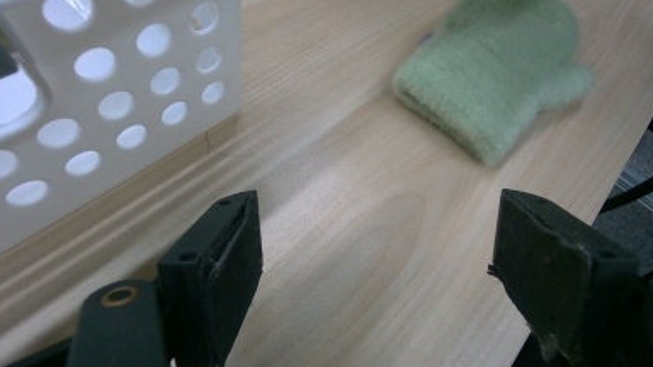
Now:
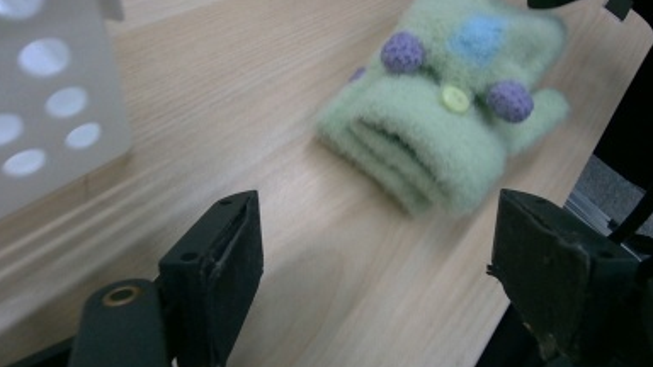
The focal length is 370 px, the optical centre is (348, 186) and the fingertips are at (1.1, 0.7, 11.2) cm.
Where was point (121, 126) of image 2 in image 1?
[236, 88]
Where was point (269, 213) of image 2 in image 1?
[354, 163]
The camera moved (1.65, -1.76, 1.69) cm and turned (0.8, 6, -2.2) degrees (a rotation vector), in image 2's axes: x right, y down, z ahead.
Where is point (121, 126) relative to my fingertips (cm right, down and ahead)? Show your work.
Same point in image 1: (236, 88)
Lens distortion: small
Corrected for the turn = (236, 88) rotated by (-0.8, -6, 2.2) degrees = (197, 85)
Parallax in x = 197 - 121 = 76 px
Pixels from centre = 197 - 348 = -151 px
Depth = (focal length × move right - pixels from centre × move ahead) / parallax = (370 × 1.65 - (-151) × 1.69) / 76 = (610.5 - (-255.19)) / 76 = 865.69 / 76 = 11.4 cm
Right of the camera = (x - centre x) × depth / focal length = (121 - 348) × 11.4 / 370 = -7.0 cm
Down from the camera = (y - centre y) × depth / focal length = (126 - 186) × 11.4 / 370 = -1.8 cm
Offset = (right, down, depth) - fingertips = (-7.0, -1.8, 11.4) - (1.1, 0.7, 11.2) = (-8.1, -2.5, 0.2) cm
Would closing now pinch that exact spot? no
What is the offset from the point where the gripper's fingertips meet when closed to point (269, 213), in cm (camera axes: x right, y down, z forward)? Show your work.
Same point in image 1: (354, 163)
Lens distortion: small
Corrected for the turn = (354, 163) rotated by (-0.8, -6, 2.2) degrees = (316, 168)
Parallax in x = 316 - 269 = 47 px
Pixels from centre = 316 - 348 = -32 px
Depth = (focal length × move right - pixels from centre × move ahead) / parallax = (370 × 1.65 - (-32) × 1.69) / 47 = (610.5 - (-54.08)) / 47 = 664.58 / 47 = 14.1 cm
Right of the camera = (x - centre x) × depth / focal length = (269 - 348) × 14.1 / 370 = -3.0 cm
Down from the camera = (y - centre y) × depth / focal length = (213 - 186) × 14.1 / 370 = 1.0 cm
Offset = (right, down, depth) - fingertips = (-3.0, 1.0, 14.1) - (1.1, 0.7, 11.2) = (-4.1, 0.3, 2.9) cm
Would closing now pinch that exact spot? no
